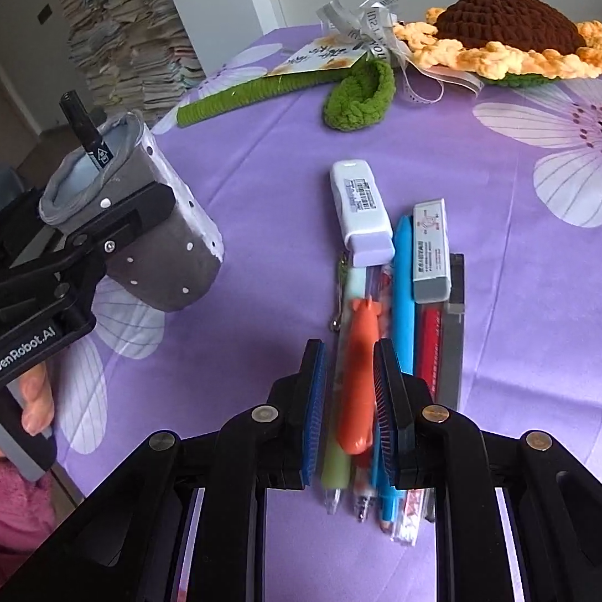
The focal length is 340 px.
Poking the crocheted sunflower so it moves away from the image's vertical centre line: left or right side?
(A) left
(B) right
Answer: A
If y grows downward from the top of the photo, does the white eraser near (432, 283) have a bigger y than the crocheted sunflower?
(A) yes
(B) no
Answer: A
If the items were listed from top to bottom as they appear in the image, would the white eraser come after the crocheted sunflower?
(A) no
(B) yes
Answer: B
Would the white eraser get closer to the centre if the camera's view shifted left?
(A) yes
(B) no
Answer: B
